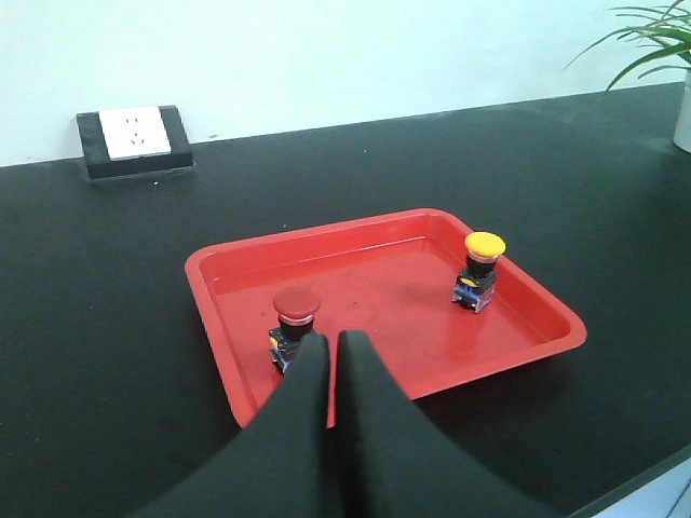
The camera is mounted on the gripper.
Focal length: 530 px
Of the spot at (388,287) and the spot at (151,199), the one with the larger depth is the spot at (151,199).
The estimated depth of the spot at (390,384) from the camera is 9.3 centimeters.
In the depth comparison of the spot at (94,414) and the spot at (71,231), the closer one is the spot at (94,414).
